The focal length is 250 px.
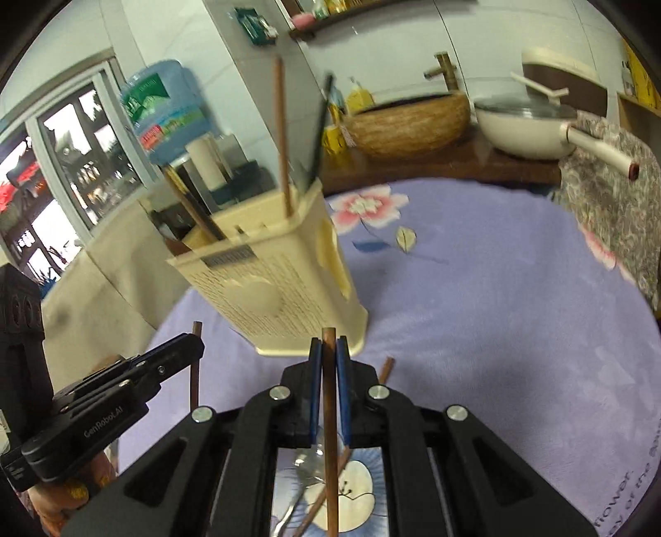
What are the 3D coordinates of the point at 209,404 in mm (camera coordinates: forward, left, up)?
(254, 146, -151)

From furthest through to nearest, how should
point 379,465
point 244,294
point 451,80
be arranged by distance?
1. point 451,80
2. point 244,294
3. point 379,465

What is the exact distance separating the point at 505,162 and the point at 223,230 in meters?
0.567

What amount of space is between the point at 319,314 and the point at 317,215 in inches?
3.19

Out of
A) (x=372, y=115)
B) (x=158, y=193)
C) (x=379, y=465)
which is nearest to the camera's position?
(x=379, y=465)

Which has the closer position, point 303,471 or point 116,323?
point 303,471

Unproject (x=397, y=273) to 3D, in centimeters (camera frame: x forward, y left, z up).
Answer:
(30.1, -8.2, 0.7)

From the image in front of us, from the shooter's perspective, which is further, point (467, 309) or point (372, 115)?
point (372, 115)

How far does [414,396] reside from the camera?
18.7 cm

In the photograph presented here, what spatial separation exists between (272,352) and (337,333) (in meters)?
0.098

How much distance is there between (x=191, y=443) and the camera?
0.051 meters

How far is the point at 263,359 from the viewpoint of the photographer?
280 millimetres

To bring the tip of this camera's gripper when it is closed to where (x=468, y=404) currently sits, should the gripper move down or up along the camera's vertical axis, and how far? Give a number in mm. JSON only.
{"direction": "down", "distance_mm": 61}

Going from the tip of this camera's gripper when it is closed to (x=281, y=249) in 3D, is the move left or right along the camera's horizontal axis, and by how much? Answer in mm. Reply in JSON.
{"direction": "left", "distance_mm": 32}

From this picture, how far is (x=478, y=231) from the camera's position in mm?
292

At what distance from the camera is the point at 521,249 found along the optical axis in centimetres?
23.7

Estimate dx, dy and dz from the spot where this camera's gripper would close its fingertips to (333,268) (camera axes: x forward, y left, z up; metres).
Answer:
(0.082, -0.001, 0.046)

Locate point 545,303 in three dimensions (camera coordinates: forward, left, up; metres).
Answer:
(0.178, -0.207, -0.023)

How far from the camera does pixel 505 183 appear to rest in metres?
0.442

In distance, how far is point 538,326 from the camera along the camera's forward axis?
169mm

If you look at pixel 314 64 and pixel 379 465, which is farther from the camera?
pixel 314 64

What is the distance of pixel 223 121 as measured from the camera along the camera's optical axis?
2.383 feet

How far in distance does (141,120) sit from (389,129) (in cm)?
77.8

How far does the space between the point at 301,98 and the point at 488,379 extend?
1022 mm

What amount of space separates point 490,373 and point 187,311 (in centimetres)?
47.6

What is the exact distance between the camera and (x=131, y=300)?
779mm

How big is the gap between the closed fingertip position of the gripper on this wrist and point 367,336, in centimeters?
13.1
